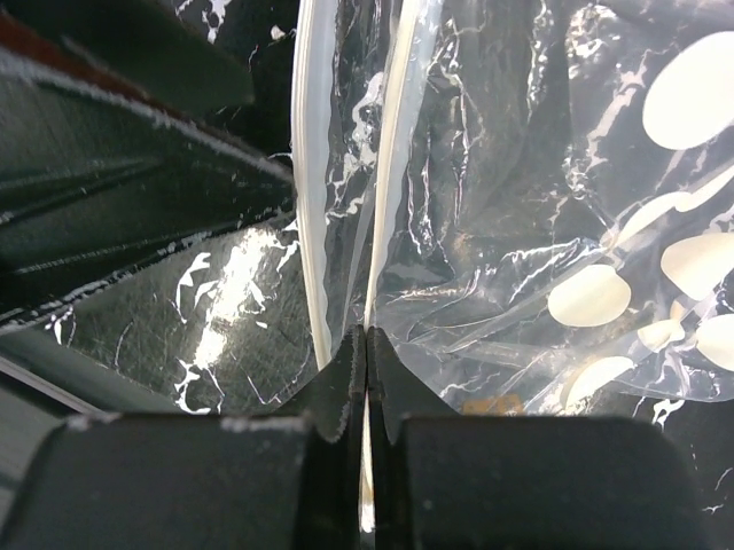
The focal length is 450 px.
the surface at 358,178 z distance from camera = 21.6 cm
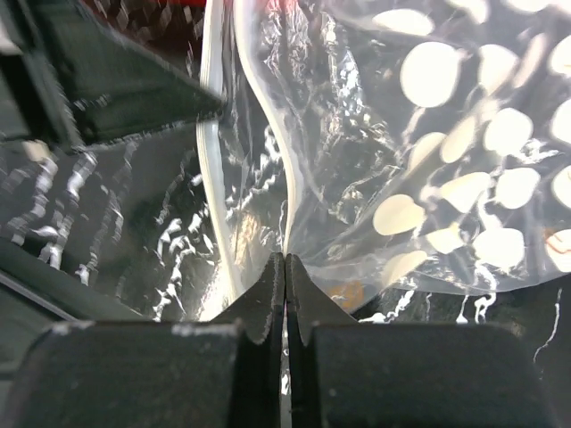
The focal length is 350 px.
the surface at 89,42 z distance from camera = 15.8 cm
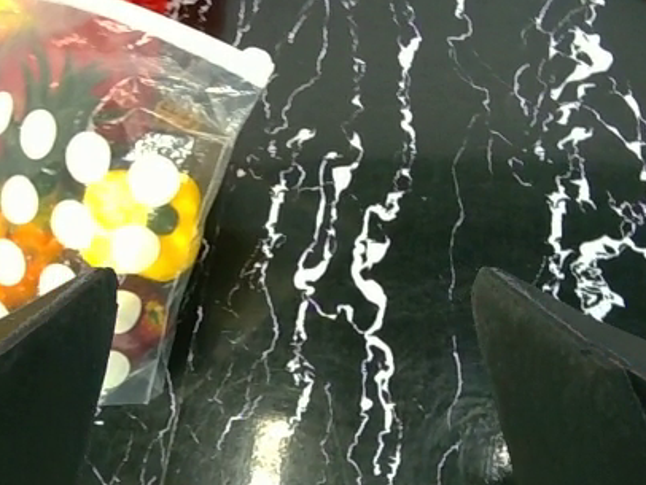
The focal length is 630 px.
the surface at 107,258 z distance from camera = 36.2 cm
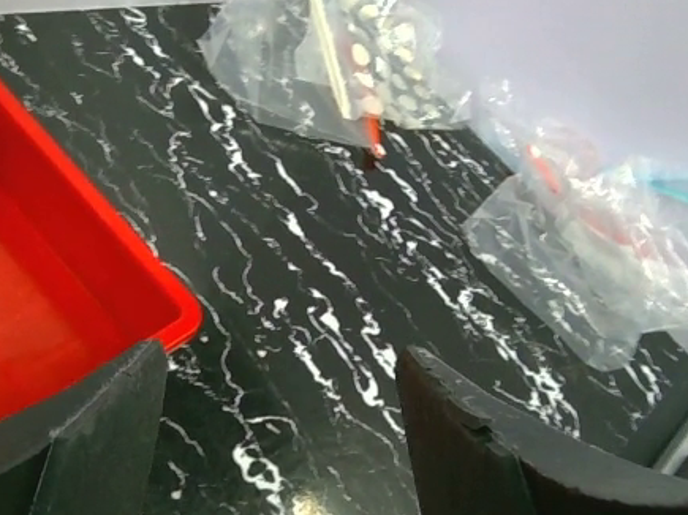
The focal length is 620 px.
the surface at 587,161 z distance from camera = 83.7 cm
